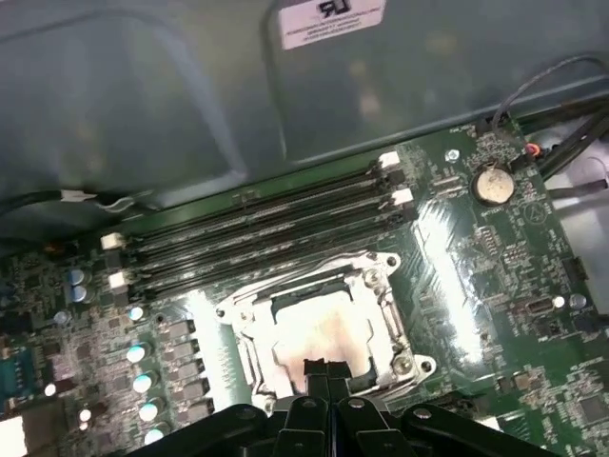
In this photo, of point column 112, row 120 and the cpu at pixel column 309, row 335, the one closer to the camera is point column 112, row 120.
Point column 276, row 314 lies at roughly 194 mm from the camera.
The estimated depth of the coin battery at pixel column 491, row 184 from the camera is 204 mm.
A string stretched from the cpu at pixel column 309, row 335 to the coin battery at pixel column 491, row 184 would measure 127 mm.
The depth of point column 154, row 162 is 163 mm.
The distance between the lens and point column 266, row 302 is 196 mm.
